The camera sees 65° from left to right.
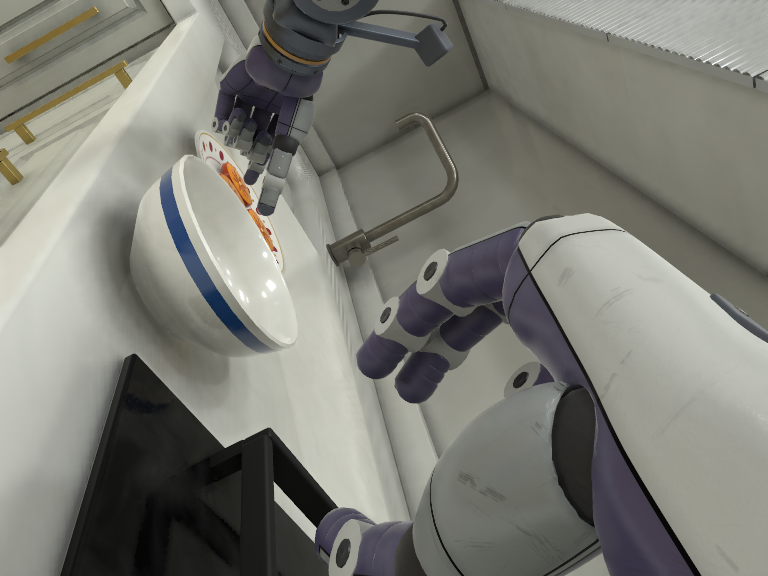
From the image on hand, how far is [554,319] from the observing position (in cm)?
11.1

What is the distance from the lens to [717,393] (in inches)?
3.02

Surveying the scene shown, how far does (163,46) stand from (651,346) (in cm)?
96.8

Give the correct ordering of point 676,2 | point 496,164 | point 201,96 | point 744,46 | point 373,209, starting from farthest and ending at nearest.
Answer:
point 373,209 → point 496,164 → point 676,2 → point 201,96 → point 744,46

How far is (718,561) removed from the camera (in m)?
0.066

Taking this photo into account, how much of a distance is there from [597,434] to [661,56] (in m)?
0.861

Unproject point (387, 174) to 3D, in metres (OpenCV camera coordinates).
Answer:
(0.010, -0.319, 1.683)

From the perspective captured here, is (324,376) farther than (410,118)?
No

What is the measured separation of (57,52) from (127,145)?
2.903ft

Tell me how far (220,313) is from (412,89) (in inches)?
62.18

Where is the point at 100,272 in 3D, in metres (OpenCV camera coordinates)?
(-0.161, -0.009, 0.340)

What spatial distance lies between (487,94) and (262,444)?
1678mm

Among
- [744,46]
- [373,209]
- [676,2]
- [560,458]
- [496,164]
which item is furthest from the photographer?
[373,209]

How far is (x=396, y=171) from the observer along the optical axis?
1672mm

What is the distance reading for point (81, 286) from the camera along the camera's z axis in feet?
1.034

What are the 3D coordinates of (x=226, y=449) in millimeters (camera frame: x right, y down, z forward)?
(-89, 91, 338)

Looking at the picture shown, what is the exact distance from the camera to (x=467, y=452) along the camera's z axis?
104mm

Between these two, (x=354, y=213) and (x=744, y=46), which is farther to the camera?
(x=354, y=213)

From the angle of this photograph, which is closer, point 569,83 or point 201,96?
point 201,96

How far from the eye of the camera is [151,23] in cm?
116.5

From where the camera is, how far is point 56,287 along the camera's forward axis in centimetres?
29.4

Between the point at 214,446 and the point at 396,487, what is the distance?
49.3 centimetres

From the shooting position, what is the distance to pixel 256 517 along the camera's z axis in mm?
284
